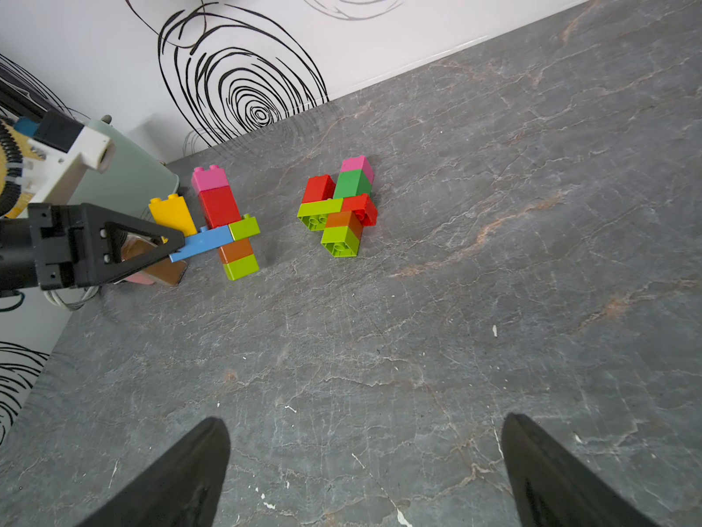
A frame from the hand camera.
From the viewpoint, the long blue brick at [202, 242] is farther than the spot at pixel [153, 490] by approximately 26cm.
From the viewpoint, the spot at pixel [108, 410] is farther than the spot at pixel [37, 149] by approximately 16cm.
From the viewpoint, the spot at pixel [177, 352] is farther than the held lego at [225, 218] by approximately 8cm.
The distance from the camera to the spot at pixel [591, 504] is 6cm.
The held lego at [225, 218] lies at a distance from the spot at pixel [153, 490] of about 30cm.
